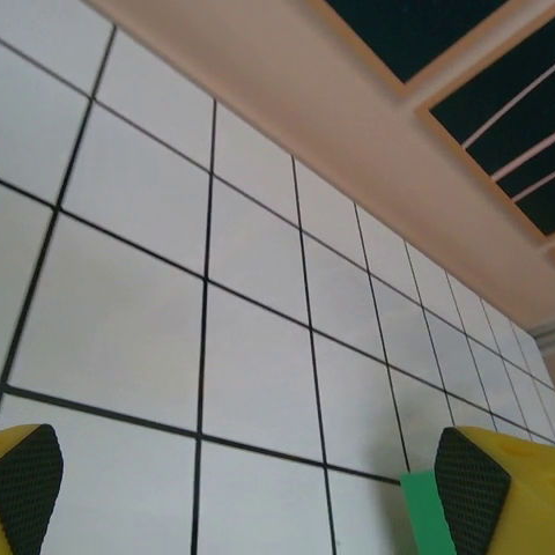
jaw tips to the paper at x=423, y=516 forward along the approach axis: 0.117 meters
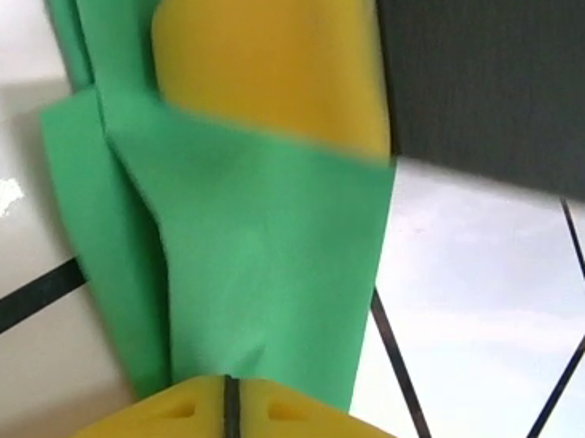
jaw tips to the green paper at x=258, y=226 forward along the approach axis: 0.025 meters
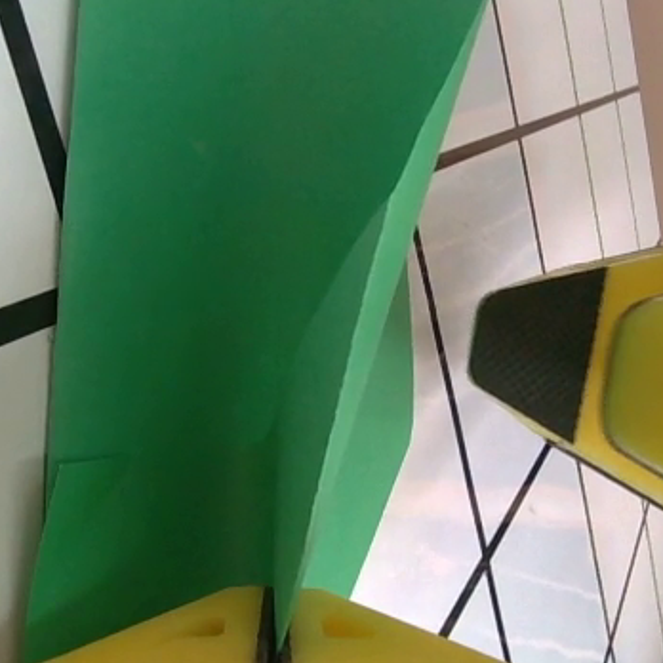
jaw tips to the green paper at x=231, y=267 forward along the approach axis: 0.027 meters
